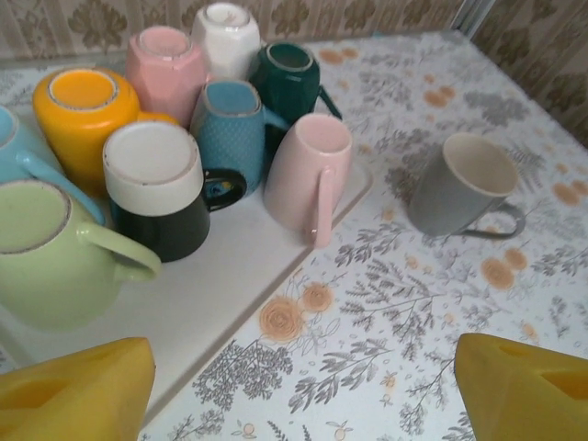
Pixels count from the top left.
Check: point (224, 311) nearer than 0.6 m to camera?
yes

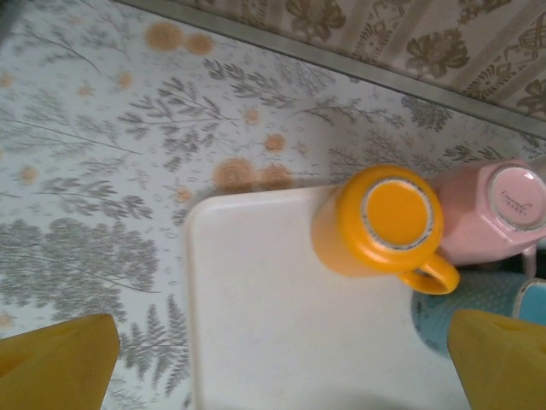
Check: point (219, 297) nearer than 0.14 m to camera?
no

